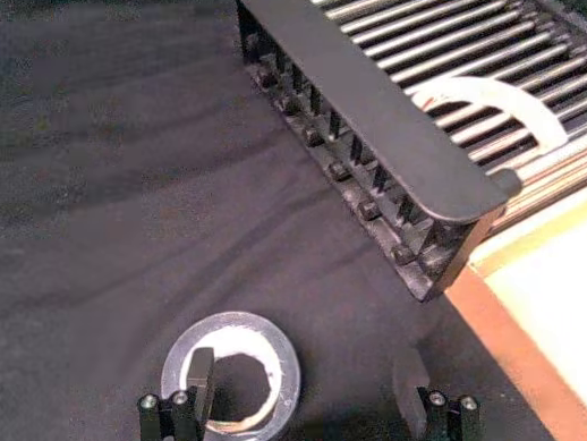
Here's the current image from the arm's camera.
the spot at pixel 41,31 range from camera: 370 mm.
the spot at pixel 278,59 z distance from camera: 300 mm.
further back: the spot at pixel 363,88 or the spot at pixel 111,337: The spot at pixel 111,337.
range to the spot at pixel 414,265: 228 mm.
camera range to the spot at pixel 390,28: 337 mm.
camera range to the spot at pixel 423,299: 226 mm.
